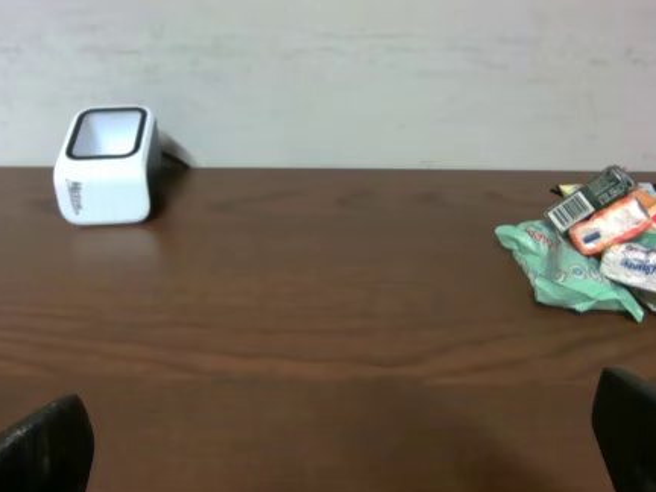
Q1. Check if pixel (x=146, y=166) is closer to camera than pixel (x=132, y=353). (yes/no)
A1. No.

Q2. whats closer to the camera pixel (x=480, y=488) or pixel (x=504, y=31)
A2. Pixel (x=480, y=488).

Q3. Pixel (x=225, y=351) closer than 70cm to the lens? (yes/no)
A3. Yes.

